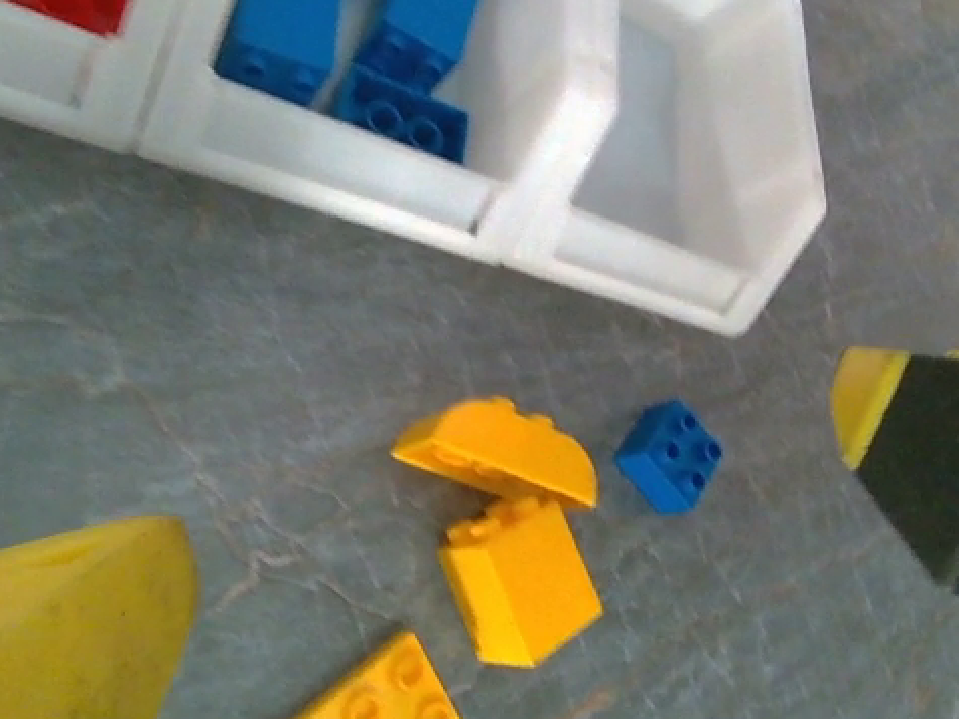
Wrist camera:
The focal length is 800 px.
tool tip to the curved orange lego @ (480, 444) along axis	13 centimetres
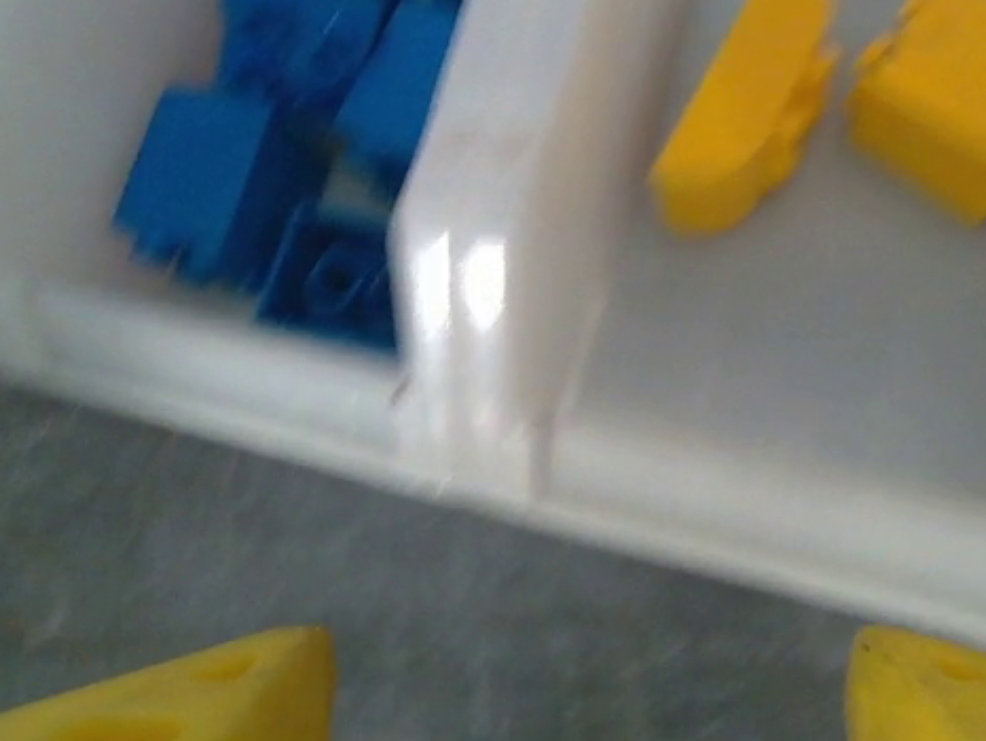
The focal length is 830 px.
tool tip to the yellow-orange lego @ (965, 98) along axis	11 centimetres
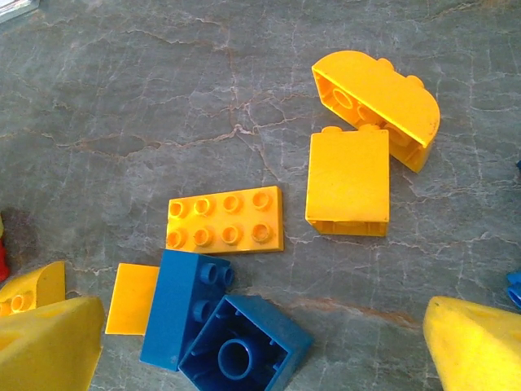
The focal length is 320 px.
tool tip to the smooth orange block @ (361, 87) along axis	7 centimetres
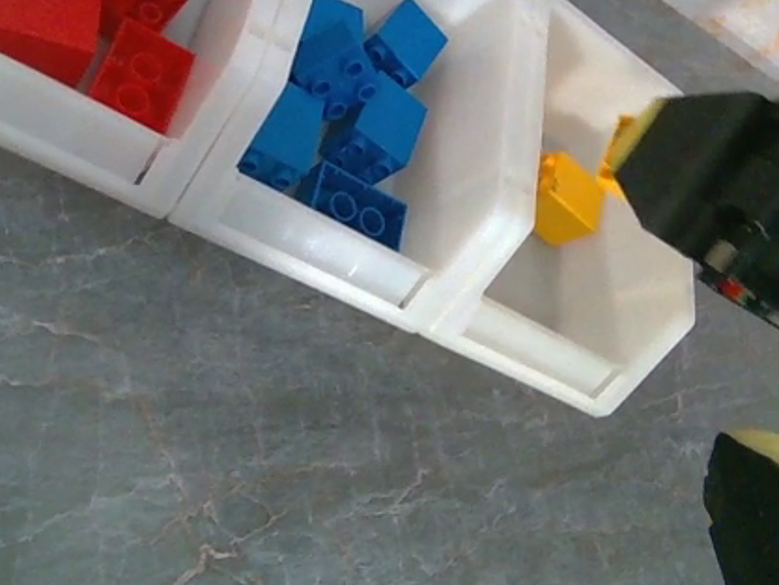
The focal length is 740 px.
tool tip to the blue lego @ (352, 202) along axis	22 centimetres
